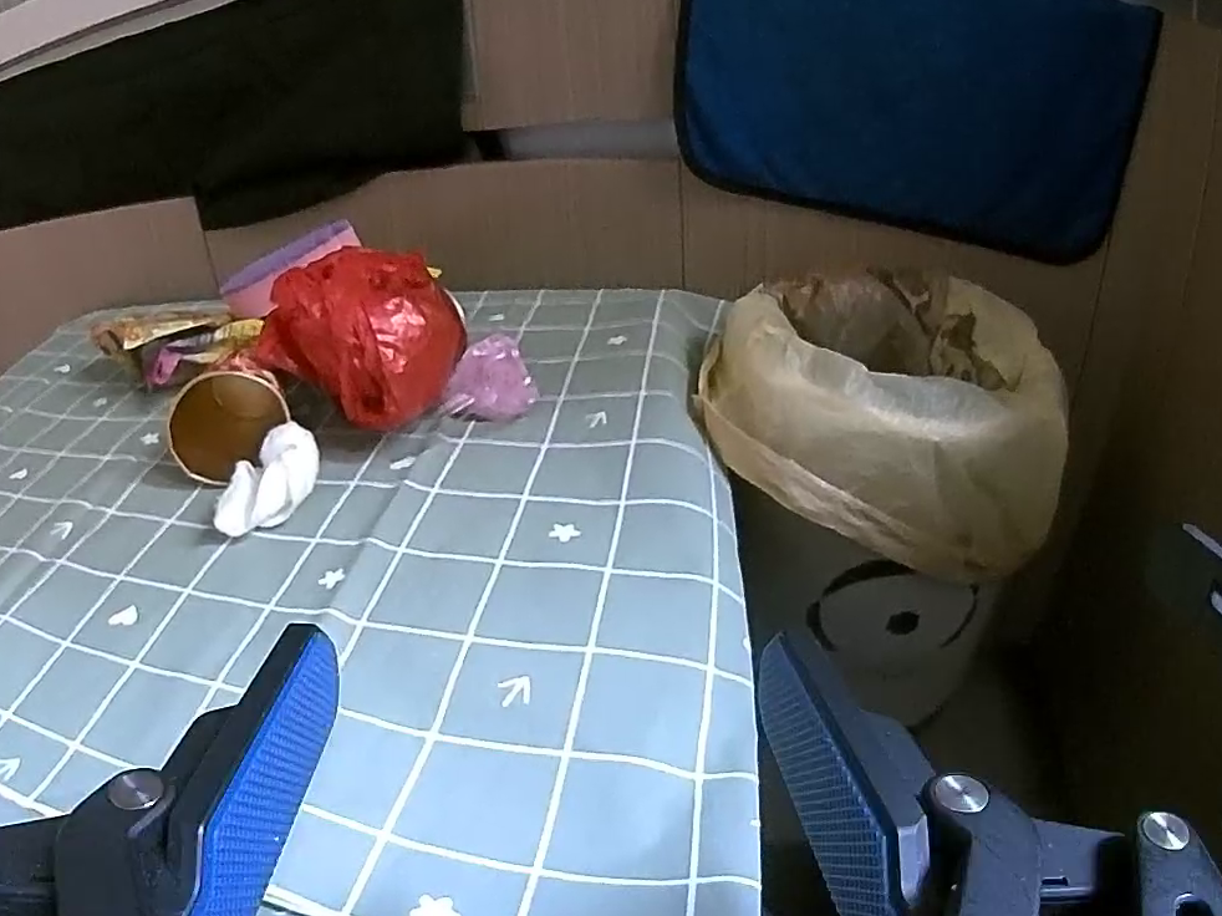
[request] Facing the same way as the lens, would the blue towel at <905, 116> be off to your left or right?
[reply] Right
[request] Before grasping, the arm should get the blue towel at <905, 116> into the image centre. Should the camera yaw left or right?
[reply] Right
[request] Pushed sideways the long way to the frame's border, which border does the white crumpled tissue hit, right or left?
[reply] Right
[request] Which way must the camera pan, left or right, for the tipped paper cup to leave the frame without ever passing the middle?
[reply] Right
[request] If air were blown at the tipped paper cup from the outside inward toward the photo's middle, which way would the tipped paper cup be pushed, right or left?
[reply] Right
